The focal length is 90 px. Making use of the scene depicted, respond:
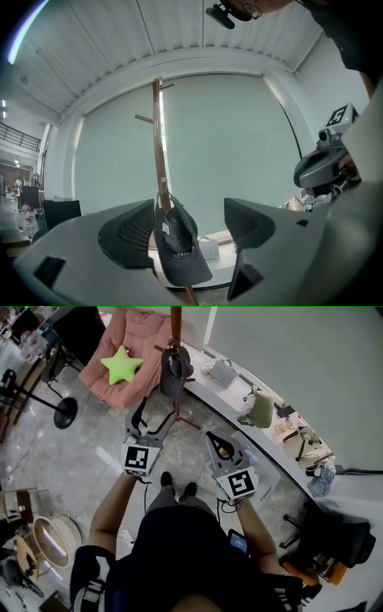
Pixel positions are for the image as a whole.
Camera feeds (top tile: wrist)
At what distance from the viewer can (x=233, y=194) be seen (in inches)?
31.66

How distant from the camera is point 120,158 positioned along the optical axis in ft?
3.078

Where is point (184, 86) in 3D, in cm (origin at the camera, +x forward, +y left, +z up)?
(112.0, 10.3, 93.3)

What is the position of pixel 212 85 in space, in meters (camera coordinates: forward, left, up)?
(1.106, -0.292, 0.968)

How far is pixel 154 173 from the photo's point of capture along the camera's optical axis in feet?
2.881

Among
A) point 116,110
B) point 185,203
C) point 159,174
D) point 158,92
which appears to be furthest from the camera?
point 116,110

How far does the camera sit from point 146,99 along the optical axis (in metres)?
1.108

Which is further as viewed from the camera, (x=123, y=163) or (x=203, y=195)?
(x=123, y=163)

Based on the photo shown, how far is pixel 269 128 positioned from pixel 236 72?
1076mm

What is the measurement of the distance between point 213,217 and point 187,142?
795 mm

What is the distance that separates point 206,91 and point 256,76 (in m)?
1.126

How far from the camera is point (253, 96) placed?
3.416ft

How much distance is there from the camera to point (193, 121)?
984mm

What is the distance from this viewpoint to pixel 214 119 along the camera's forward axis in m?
0.979

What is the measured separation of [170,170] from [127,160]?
0.524 meters

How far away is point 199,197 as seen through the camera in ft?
2.662

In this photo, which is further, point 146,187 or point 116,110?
point 116,110

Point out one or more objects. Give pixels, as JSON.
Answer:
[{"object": "cap", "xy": [177, 248]}]
